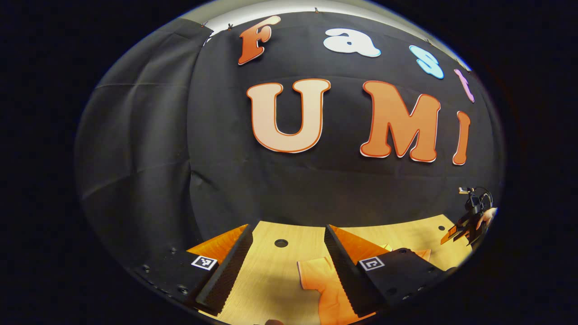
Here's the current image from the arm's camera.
> Is the black cloth wall at (271, 189) nearer to the point the photo was taken from than the table at (271, 271)?
no
> Can you tell if pixel (286, 158) is closer to the camera than pixel (356, 108)?
no
> Quick one: pixel (217, 208) nearer the lens than pixel (340, 73)?
no
> Give me the direct distance from the table at (271, 271) to the black cloth wall at (271, 189). Give it in centimeters.
38.2 cm
> What's the camera's distance to pixel (186, 86) in centimeters?
44.9 cm
> how far is pixel (193, 81) from pixel (356, 108) in real life
Give it in centimeters.
73.3 cm
> Calculate the distance from pixel (169, 148) to pixel (286, 158). Give it in centimeters.
49.8 cm
> How much distance separates the camera from pixel (169, 148) in centimeters?
43.5 cm
